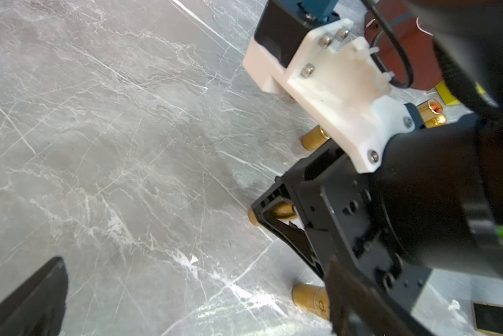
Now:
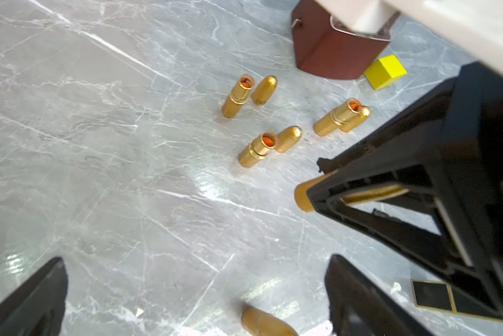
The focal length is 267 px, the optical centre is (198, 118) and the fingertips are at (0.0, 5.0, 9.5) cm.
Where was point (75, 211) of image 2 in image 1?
[144, 152]
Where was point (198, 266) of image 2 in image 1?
[254, 231]
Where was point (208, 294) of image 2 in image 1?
[261, 260]
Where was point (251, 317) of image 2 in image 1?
[305, 293]
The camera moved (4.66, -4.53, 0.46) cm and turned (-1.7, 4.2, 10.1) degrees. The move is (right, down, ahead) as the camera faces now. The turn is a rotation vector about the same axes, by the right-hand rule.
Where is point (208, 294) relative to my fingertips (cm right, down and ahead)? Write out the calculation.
Same point in image 1: (261, 260)
Lens distortion: small
With the camera's turn undone = (261, 260) rotated by (1.7, -4.2, -10.1) degrees = (262, 237)
Parallax in y = 237 − 294 = -57 px
Pixels from centre = 237 − 118 = 119 px
Depth = (focal length × move down − pixels from centre × move ahead) ÷ parallax = (267 × (-4.53) − 119 × 0.46) ÷ (-57) = (-1209.51 − 54.74) ÷ (-57) = -1264.25 ÷ (-57) = 22.2 cm
Right of the camera ≈ 0.8 cm
Down from the camera ≈ 13.7 cm
From the fingertips = (right, down, depth) − fingertips = (0.8, 13.7, 22.2) − (0.0, 5.0, 9.5) = (0.8, 8.7, 12.7) cm
Is that point where the fingertips would close? no
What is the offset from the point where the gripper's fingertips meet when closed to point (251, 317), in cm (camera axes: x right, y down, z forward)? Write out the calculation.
Same point in image 1: (305, 293)
Lens distortion: small
With the camera's turn undone = (305, 293) rotated by (1.7, -4.2, -10.1) degrees = (308, 258)
Parallax in y = 258 − 317 = -59 px
Pixels from centre = 258 − 118 = 140 px
Depth = (focal length × move down − pixels from centre × move ahead) ÷ parallax = (267 × (-4.53) − 140 × 0.46) ÷ (-59) = (-1209.51 − 64.4) ÷ (-59) = -1273.91 ÷ (-59) = 21.6 cm
Right of the camera ≈ 4.3 cm
Down from the camera ≈ 15.1 cm
From the fingertips = (right, down, depth) − fingertips = (4.3, 15.1, 21.6) − (0.0, 5.0, 9.5) = (4.3, 10.1, 12.1) cm
Is that point where the fingertips would close? no
